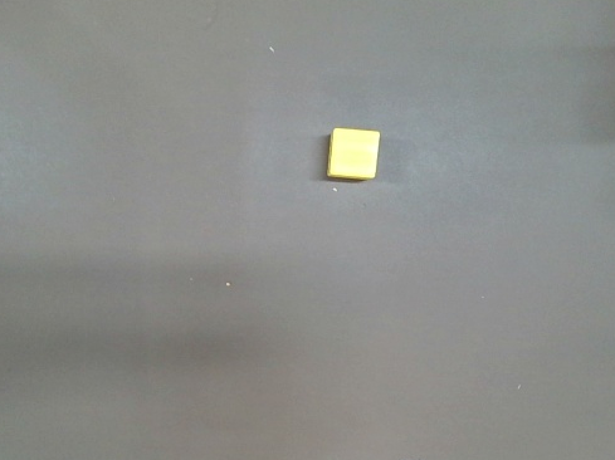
Could a parallel gripper set to 9.7cm close around the small bright yellow cube? (Y/N) Y
How far back from the lens is the small bright yellow cube? roughly 51.6cm
